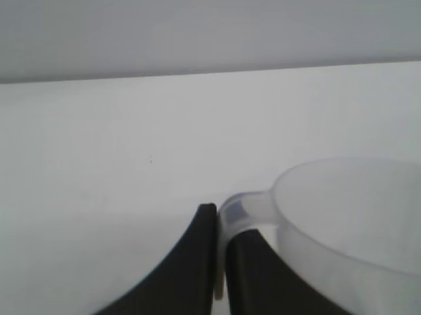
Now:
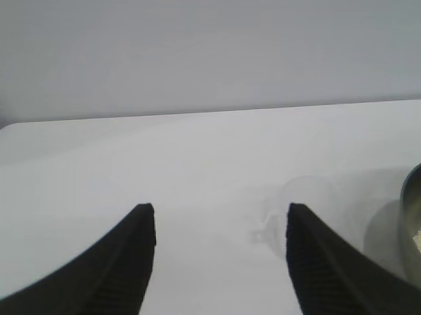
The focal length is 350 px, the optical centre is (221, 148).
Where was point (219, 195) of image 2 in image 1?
[113, 239]
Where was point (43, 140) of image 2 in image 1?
out of view
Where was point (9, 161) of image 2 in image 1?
out of view
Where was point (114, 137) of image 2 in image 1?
out of view
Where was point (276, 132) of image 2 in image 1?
[242, 108]
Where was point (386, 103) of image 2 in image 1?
[415, 65]
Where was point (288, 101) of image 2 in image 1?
[259, 66]
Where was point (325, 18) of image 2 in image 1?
out of view
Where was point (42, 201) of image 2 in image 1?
out of view
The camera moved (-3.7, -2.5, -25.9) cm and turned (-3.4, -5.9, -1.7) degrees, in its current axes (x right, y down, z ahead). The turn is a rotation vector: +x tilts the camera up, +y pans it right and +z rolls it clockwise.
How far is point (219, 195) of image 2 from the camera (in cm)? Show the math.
Match in image 1: (113, 239)
Lens distortion: small
With the camera's turn undone = (113, 239) rotated by (3.4, 5.9, 1.7) degrees = (150, 213)
Parallax in x = 150 - 219 = -69 px
Pixels from centre = 150 - 221 = -71 px
Depth = (focal length · move right - pixels from centre · move ahead) / parallax = (350 · (-3.7) - (-71) · (-25.9)) / (-69) = (-1295 - 1838.9) / (-69) = -3133.9 / (-69) = 45.4 cm
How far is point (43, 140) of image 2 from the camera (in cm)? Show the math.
Match in image 1: out of view, so can't triangulate
Depth by eye ≈ 54.4 cm
